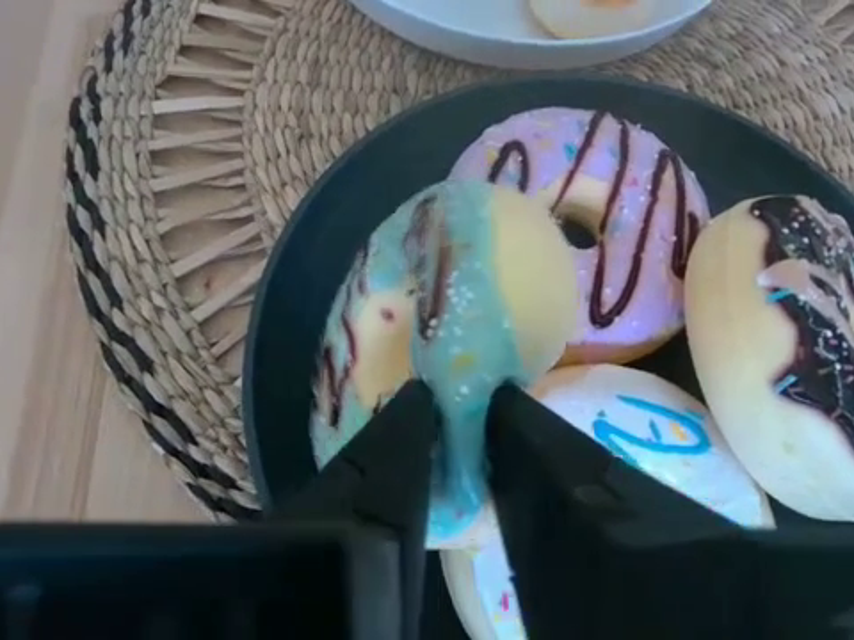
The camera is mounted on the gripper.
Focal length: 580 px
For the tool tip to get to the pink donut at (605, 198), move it 4.6 cm right, 2.9 cm up and 7.6 cm forward.
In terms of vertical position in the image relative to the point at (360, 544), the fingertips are further up.
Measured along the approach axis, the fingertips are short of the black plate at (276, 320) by 5.4 cm.
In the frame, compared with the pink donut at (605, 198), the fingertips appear lower.
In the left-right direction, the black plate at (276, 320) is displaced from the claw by 4.8 cm left.
